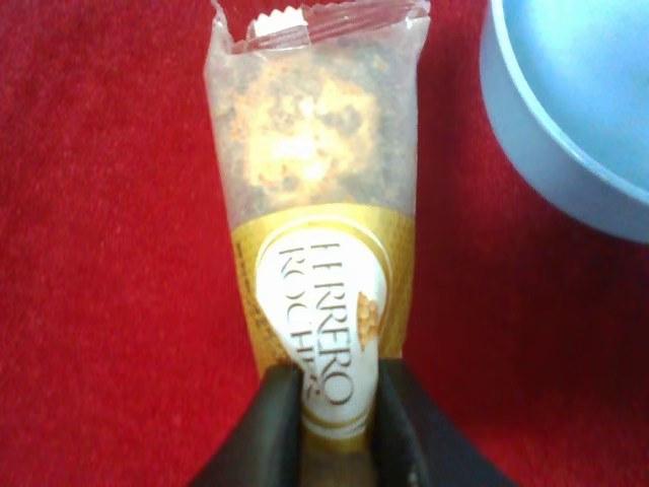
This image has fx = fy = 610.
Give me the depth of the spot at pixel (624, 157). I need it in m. 0.186 meters
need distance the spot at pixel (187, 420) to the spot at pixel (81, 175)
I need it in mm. 85 millimeters
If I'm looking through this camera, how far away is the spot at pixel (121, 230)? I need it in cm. 19.4 centimeters
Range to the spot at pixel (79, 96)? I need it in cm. 20.3 centimeters
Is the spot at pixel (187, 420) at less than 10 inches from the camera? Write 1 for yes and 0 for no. 1
